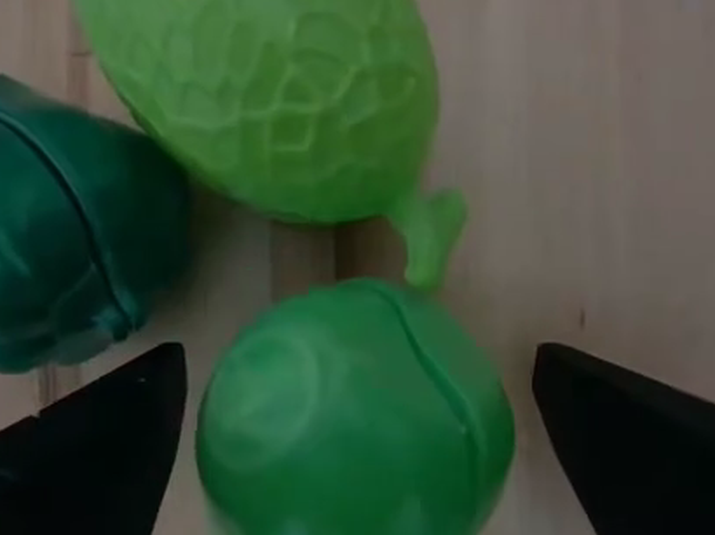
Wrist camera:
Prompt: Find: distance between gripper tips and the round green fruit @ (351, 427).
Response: About 35 mm from the round green fruit @ (351, 427).

